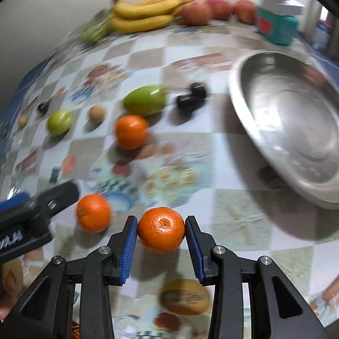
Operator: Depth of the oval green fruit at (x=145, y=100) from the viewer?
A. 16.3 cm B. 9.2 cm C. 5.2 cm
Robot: A
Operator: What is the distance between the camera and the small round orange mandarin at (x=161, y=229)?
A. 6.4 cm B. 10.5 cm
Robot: B
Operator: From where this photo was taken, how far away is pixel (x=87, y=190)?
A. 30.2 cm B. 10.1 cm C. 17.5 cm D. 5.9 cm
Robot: C
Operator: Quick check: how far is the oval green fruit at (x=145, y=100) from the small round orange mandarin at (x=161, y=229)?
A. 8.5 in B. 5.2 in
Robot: B
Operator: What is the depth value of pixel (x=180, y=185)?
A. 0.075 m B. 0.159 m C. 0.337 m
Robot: B
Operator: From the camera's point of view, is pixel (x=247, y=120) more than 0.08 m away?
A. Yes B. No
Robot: A
